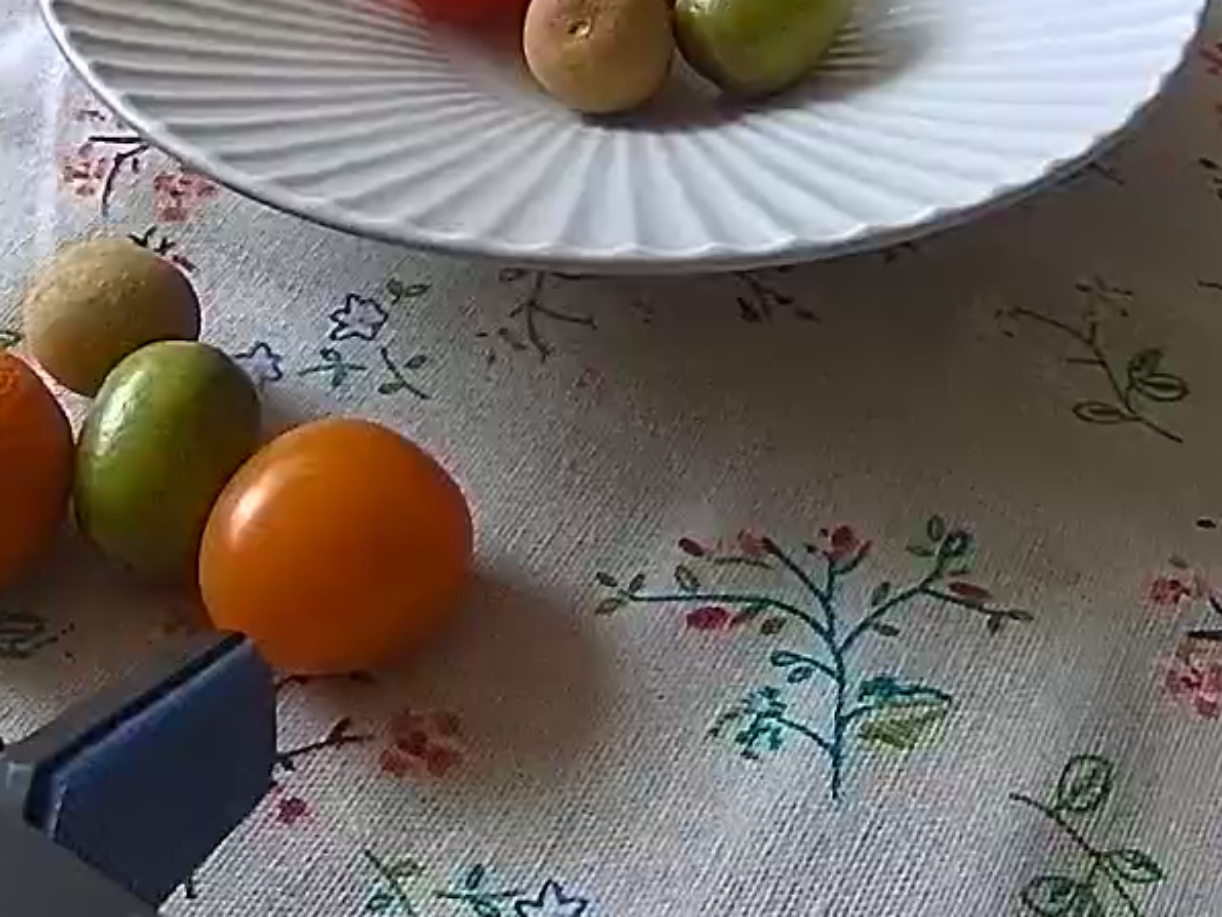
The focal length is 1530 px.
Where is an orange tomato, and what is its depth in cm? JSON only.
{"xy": [331, 546], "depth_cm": 17.9}
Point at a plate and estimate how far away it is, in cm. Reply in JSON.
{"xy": [979, 161], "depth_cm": 22.1}
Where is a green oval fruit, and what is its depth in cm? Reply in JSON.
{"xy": [163, 452], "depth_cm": 19.0}
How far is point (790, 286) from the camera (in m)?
0.246
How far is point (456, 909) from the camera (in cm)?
17.1
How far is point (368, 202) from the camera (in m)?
0.200
